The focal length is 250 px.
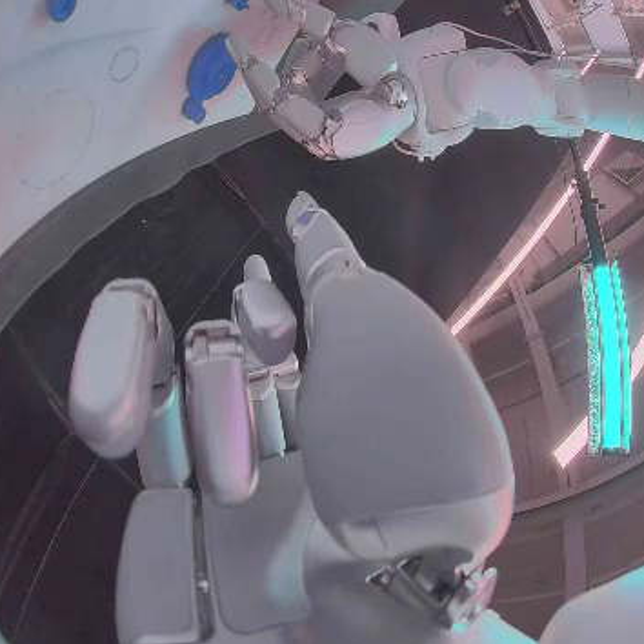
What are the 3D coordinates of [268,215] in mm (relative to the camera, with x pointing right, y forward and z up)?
(-197, 851, 309)

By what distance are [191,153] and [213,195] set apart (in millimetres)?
472

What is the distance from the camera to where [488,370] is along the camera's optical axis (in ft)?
7.669

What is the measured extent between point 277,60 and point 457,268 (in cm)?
98.0

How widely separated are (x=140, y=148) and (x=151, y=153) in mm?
23

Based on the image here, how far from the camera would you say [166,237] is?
1.927ft

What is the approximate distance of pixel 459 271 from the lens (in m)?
0.989

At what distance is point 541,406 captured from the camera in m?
1.727

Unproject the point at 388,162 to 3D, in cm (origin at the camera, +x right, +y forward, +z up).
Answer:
(23.1, 76.3, 44.2)

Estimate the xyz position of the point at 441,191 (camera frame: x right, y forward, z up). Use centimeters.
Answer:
(44.9, 80.7, 38.8)

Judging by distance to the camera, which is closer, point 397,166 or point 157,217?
point 157,217

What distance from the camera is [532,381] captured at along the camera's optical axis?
189.5cm

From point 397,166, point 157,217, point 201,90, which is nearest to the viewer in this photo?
point 201,90

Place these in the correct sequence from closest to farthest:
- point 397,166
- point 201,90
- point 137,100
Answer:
point 137,100 → point 201,90 → point 397,166

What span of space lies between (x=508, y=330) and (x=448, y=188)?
218.9 centimetres

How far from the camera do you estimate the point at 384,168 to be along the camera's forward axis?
0.776 metres

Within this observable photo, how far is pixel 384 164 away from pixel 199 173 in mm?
617

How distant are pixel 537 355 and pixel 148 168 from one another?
2.628m

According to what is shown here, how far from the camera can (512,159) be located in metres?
0.697

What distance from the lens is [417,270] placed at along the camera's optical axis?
0.983m

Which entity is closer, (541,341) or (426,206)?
(426,206)

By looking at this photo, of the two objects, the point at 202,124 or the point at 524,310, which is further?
the point at 524,310

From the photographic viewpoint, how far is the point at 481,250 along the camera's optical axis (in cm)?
92.7
